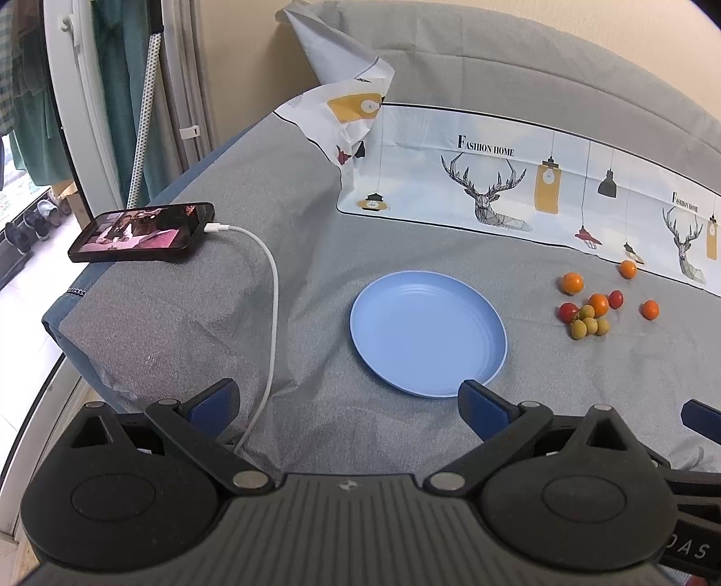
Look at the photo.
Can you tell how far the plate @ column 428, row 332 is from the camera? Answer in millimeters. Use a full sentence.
The camera is separated from the plate @ column 428, row 332 by 409 mm.
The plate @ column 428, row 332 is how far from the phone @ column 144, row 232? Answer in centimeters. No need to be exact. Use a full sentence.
The direct distance between the phone @ column 144, row 232 and the plate @ column 428, row 332 works out to 34 cm.
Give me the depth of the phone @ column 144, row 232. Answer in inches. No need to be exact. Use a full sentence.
The distance between the lens and the phone @ column 144, row 232 is 10 in.
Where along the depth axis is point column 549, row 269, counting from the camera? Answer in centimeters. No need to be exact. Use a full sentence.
The camera is separated from point column 549, row 269 by 51 cm.
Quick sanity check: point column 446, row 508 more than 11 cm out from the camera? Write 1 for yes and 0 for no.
0
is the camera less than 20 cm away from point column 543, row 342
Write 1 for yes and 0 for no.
0
